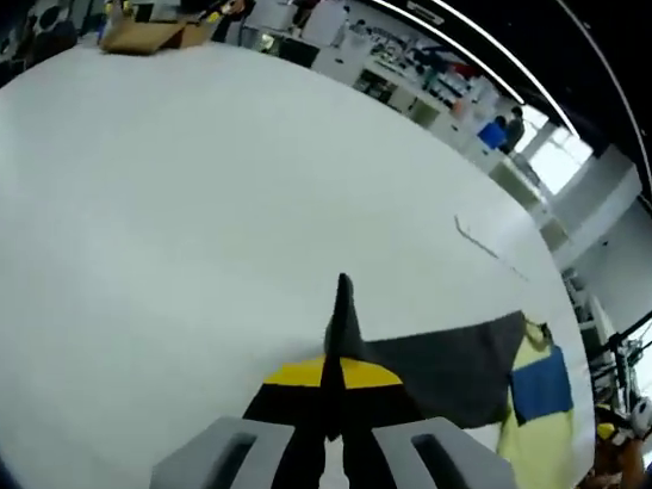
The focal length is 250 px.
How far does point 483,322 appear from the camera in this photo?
0.310 metres

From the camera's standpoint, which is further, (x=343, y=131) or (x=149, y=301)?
(x=343, y=131)

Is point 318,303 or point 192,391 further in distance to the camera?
point 318,303

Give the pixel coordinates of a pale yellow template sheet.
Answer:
(536,449)

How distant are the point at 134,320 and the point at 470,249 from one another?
0.511 metres

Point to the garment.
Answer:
[540, 387]

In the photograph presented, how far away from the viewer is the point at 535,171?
3.629m

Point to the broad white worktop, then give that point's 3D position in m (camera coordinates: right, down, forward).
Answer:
(154, 209), at (-0.189, -0.040, 0.229)

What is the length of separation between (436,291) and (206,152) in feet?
1.243

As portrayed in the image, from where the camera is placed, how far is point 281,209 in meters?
0.306

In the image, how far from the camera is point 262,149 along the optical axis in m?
0.370

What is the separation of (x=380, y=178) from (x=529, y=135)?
19.394 feet

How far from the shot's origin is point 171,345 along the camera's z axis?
0.524 ft

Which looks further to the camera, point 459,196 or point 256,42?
point 256,42

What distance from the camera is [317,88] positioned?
669mm

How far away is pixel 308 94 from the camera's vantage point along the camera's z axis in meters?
0.601

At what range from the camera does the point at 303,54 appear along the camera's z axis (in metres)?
1.845

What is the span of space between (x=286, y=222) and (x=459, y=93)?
633.1 centimetres

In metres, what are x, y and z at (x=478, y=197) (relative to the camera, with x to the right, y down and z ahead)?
(0.454, -0.144, 0.647)

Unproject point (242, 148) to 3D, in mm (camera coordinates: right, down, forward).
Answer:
(-129, -148, 356)
